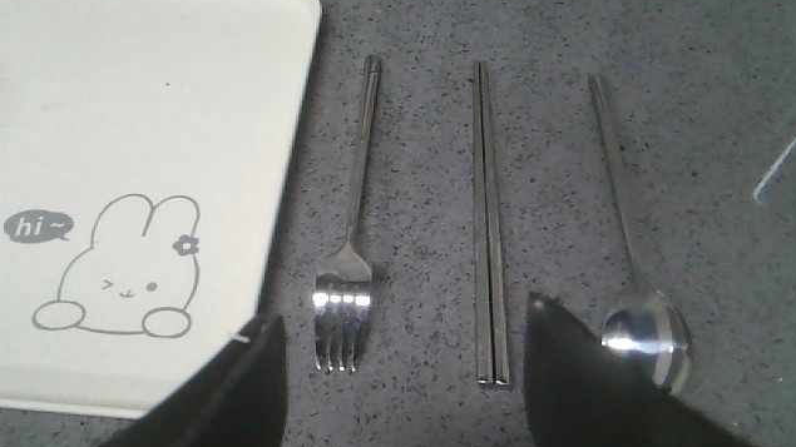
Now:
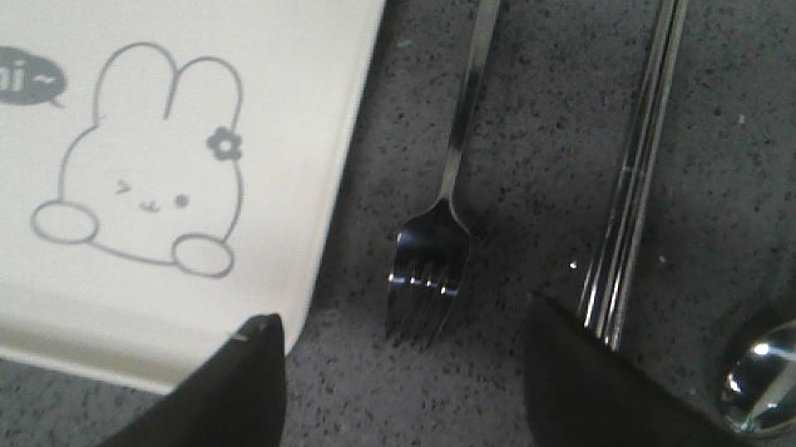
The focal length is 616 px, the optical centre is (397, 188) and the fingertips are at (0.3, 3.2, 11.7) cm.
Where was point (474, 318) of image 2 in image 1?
[390, 341]
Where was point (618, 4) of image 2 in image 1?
[448, 134]
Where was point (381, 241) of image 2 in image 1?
[309, 294]
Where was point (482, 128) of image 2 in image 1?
[373, 211]
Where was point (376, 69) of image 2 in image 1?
[293, 187]
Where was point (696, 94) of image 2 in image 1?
[514, 172]
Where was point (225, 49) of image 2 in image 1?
[187, 189]
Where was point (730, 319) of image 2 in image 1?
[592, 311]
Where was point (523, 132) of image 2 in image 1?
[402, 210]
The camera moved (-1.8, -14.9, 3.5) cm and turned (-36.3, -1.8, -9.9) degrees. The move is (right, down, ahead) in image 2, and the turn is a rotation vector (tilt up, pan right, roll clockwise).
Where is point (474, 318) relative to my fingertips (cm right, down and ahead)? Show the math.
Match in image 1: (390, 341)
Lens distortion: small
With the camera's turn undone = (390, 341) rotated by (36.3, 1.8, 9.9) degrees = (419, -65)
Disparity in y = -65 - 318 = -383 px
Pixels from centre = -65 - 188 = -253 px
Depth = (focal length * move down - pixels from centre * move ahead) / disparity = (616 * (-14.9) - (-253) * 3.5) / (-383) = (-9178.4 - (-885.5)) / (-383) = -8292.9 / (-383) = 21.7 cm
Right of the camera = (x - centre x) * depth / focal length = (474 - 397) * 21.7 / 616 = 2.7 cm
Down from the camera = (y - centre y) * depth / focal length = (318 - 188) * 21.7 / 616 = 4.6 cm
From the fingertips = (right, down, depth) - fingertips = (2.7, 4.6, 21.7) - (0.3, 3.2, 11.7) = (2.4, 1.4, 10.0) cm
Between the fingers? no
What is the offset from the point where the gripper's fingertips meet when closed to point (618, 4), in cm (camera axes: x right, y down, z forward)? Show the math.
Match in image 1: (448, 134)
Lens distortion: small
With the camera's turn undone = (448, 134) rotated by (36.3, 1.8, 9.9) degrees = (541, -335)
Disparity in y = -335 - 4 = -339 px
Pixels from centre = -335 - 188 = -523 px
Depth = (focal length * move down - pixels from centre * move ahead) / disparity = (616 * (-14.9) - (-523) * 3.5) / (-339) = (-9178.4 - (-1830.5)) / (-339) = -7347.9 / (-339) = 21.7 cm
Right of the camera = (x - centre x) * depth / focal length = (618 - 397) * 21.7 / 616 = 7.8 cm
Down from the camera = (y - centre y) * depth / focal length = (4 - 188) * 21.7 / 616 = -6.5 cm
From the fingertips = (right, down, depth) - fingertips = (7.8, -6.5, 21.7) - (0.3, 3.2, 11.7) = (7.5, -9.7, 10.0) cm
Between the fingers? no
